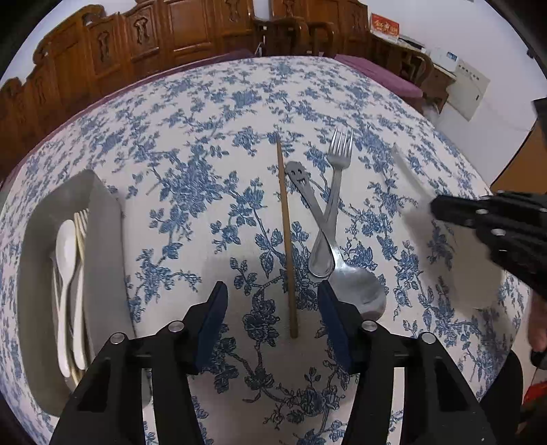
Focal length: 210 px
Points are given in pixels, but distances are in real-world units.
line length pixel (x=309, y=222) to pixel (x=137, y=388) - 0.16 meters
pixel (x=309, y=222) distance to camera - 0.18 meters
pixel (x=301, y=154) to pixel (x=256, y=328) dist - 0.18 meters
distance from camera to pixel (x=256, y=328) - 0.13 meters
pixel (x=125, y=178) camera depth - 0.20 meters
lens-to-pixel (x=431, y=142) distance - 0.27 meters
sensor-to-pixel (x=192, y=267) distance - 0.15 meters
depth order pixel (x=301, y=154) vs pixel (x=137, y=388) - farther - pixel (x=301, y=154)
